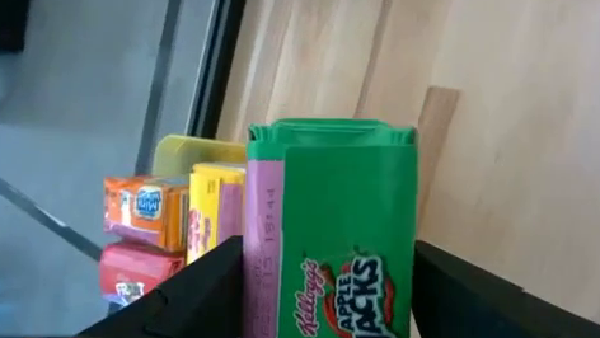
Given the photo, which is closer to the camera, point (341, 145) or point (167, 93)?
point (341, 145)

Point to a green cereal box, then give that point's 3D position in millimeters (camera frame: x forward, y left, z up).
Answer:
[331, 282], at (80, -6, -22)

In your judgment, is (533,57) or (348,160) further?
(533,57)

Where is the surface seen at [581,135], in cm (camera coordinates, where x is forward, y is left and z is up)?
(25.0, -16.9, 2.0)

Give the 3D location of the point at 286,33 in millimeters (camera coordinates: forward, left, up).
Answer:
(361, 12, 117)

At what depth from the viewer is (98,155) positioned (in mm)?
1899

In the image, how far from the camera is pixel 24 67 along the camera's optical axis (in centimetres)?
224.5

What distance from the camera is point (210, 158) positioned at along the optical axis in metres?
0.331

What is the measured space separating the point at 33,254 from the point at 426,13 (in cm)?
250.4

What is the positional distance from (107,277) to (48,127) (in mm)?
2215

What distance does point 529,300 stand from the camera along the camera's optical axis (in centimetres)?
7.2

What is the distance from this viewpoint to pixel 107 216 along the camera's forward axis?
0.271 meters

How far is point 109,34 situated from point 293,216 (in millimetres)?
2087

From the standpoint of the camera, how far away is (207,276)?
0.264 ft

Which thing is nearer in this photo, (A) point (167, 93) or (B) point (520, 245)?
(B) point (520, 245)

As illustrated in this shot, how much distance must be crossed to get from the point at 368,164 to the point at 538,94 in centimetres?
23.2

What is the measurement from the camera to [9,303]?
230.8 cm

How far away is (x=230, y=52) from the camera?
38.7 centimetres
